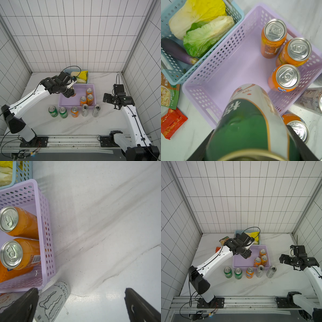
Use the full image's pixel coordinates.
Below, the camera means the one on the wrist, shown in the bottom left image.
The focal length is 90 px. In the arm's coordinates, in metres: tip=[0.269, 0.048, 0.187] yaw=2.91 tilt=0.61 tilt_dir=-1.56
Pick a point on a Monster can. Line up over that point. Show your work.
Monster can: at (52, 301)
Going straight down, the gripper lands at: (92, 268)
Error right in the image ≈ -0.073 m
Error up in the image ≈ -0.050 m
Image right, in the arm's axes = (cos(yaw), sin(yaw)) = (cos(2.91), sin(2.91)) = (-0.973, 0.230)
Image up, in the arm's axes = (-sin(yaw), cos(yaw)) = (-0.230, -0.973)
Move = error right * image right + error up * image up = -0.073 * (-0.973, 0.230) + (-0.050) * (-0.230, -0.973) = (0.083, 0.032) m
Goal = tip + move = (0.269, 0.048) + (0.083, 0.032) = (0.352, 0.080) m
Distance to move = sqrt(0.083^2 + 0.032^2) = 0.089 m
Lined up before the move (within 0.02 m)? 0.089 >= 0.02, so no
